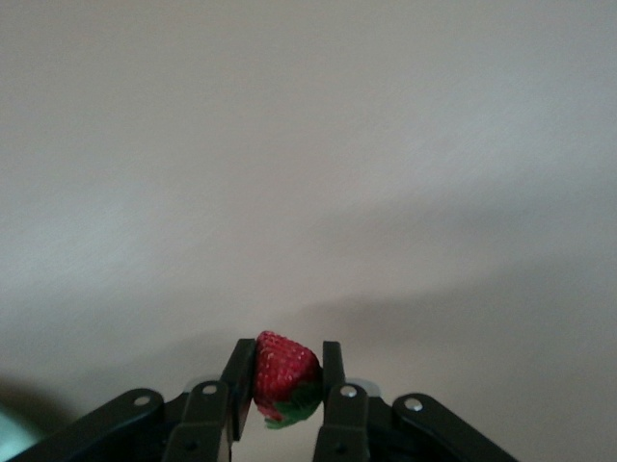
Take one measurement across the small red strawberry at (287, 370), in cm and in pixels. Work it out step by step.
True size ≈ 3.2 cm
Opposite edges: (287, 338), (287, 425)
Size in pixels = 425 - 338 = 87 px
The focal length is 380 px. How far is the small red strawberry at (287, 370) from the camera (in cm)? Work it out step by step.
Distance = focal length × true size / size in pixels = 380 × 3.2 / 87 = 14.0 cm
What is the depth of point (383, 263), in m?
0.237
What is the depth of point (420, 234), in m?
0.238
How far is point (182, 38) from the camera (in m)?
0.229
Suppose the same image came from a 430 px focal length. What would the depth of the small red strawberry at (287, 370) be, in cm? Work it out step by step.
Distance = focal length × true size / size in pixels = 430 × 3.2 / 87 = 15.8 cm
